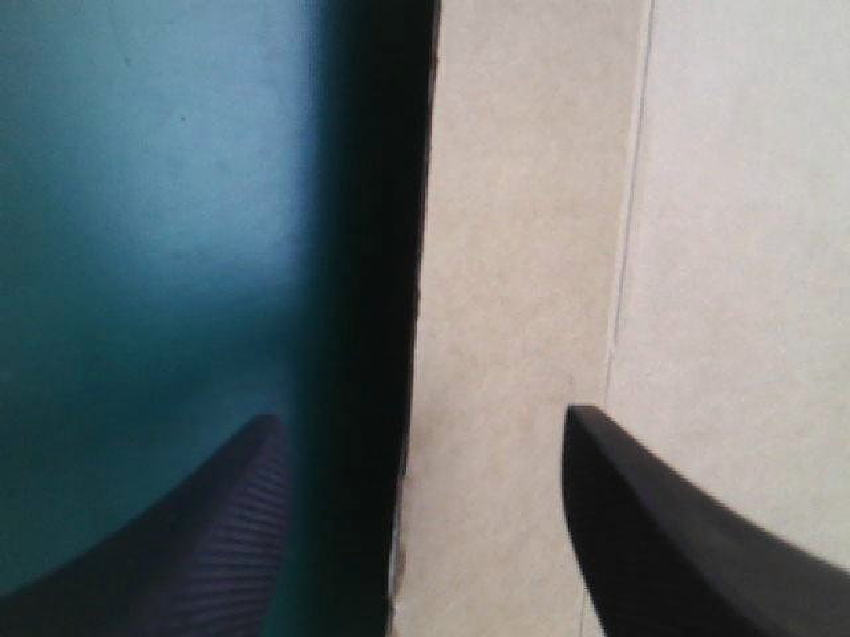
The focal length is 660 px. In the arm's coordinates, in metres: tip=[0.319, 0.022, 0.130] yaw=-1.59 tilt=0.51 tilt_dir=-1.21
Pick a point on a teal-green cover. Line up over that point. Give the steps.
Teal-green cover: at (133, 199)
Where the gripper would land: (321, 373)
Offset right in the image: about -0.040 m
Offset up in the image: about 0.047 m
Image right, in the arm's axes = (cos(yaw), sin(yaw)) = (cos(-1.59), sin(-1.59)) = (-0.019, -1.000)
Image up, in the arm's axes = (-sin(yaw), cos(yaw)) = (1.000, -0.019)
Move = offset right * image right + offset up * image up = -0.040 * (-0.019, -1.000) + 0.047 * (1.000, -0.019) = (0.048, 0.039) m
New position = tip + move = (0.319, 0.022) + (0.048, 0.039) = (0.367, 0.061) m
Distance to move = sqrt(0.048^2 + 0.039^2) = 0.062 m
Lined up to begin with (within 0.02 m)? 0.062 >= 0.02, so no
